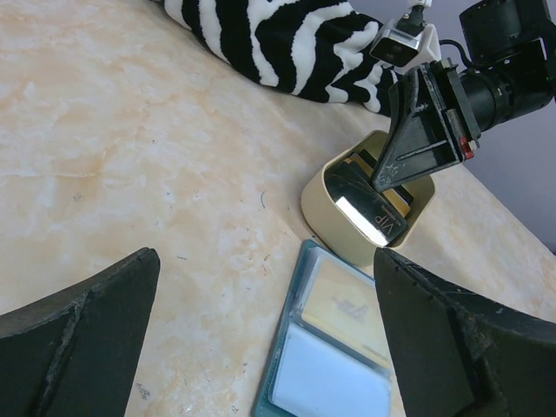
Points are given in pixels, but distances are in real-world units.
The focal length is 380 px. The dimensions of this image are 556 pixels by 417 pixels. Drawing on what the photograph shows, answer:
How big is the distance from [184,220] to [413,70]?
0.838ft

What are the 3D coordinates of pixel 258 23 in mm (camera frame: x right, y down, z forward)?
(-22, -207, 418)

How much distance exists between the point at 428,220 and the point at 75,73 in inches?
16.52

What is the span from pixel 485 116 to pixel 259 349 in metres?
0.297

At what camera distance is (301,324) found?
10.97 inches

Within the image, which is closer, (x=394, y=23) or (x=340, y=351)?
(x=340, y=351)

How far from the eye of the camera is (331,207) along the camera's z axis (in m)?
0.326

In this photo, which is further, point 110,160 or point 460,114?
point 460,114

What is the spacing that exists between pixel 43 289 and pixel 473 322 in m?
0.221

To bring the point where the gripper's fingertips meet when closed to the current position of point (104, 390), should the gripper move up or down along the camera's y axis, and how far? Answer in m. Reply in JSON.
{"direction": "down", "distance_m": 0.030}

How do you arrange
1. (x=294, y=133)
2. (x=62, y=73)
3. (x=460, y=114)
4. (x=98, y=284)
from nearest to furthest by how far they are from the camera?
(x=98, y=284), (x=62, y=73), (x=460, y=114), (x=294, y=133)

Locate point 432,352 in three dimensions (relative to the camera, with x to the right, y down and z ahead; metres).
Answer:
(0.040, 0.037, 0.098)

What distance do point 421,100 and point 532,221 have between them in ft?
1.582

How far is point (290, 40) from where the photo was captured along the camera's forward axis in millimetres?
450

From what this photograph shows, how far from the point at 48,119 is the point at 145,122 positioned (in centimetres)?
7.6

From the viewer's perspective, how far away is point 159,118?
334mm

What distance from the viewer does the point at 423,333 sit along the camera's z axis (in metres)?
0.103

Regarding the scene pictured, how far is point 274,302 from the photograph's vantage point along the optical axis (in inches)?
11.35

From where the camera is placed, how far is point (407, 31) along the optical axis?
1.200 feet

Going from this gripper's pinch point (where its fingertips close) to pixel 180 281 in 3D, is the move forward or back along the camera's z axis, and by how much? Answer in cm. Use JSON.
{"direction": "forward", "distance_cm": 10.8}

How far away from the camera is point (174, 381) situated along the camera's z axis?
220mm

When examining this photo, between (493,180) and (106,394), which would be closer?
(106,394)

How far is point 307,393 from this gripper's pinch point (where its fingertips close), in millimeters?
144

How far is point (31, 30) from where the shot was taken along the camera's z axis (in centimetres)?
31.4

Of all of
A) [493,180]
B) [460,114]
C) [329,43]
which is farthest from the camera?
[493,180]

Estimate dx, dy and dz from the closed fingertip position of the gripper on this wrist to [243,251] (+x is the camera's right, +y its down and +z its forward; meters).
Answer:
(-0.022, 0.015, 0.151)

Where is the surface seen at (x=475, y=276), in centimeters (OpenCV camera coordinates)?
(23.8, 8.2, 46.0)
